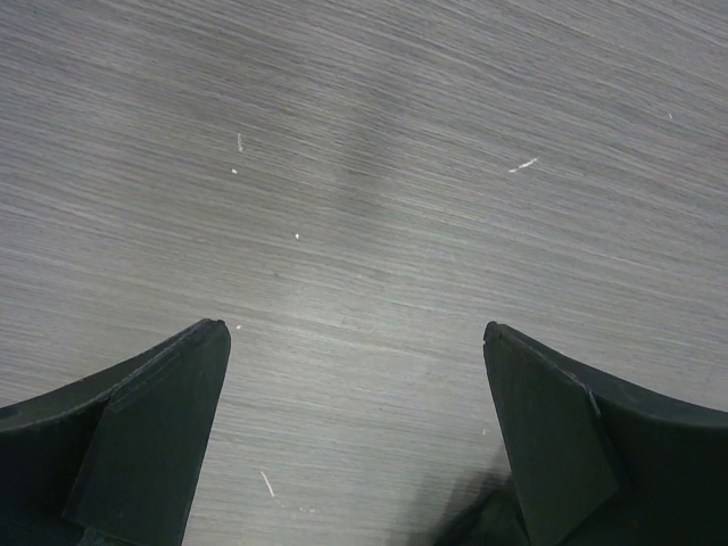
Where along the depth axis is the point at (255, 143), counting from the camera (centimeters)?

27.4 cm

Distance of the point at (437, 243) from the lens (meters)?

0.306 m

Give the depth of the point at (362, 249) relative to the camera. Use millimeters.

300 mm

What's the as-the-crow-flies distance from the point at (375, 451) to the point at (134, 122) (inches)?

10.9 in

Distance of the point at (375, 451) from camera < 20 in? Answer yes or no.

yes

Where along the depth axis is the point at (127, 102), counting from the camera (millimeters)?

258 mm

